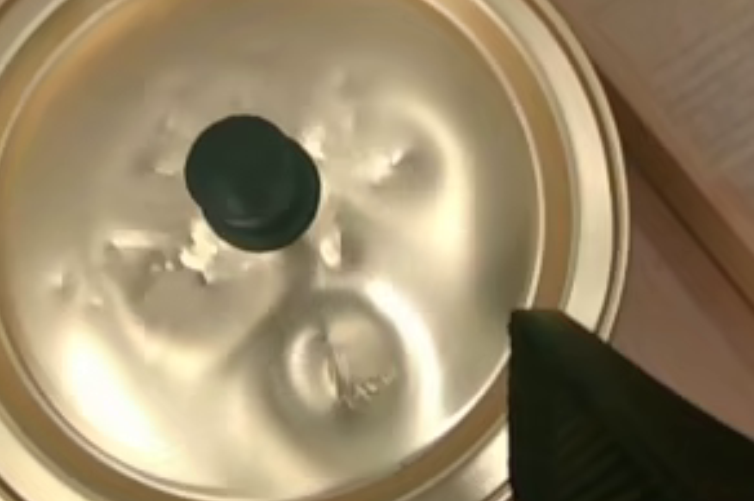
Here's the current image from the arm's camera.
Width of the dark knob please. [cm]
=> A grasp on the dark knob requires a jaw opening of about 2.5cm.
What's the distance to the dark knob from the camera position (cm)?
=> The camera sees the dark knob at a depth of 20.9cm.
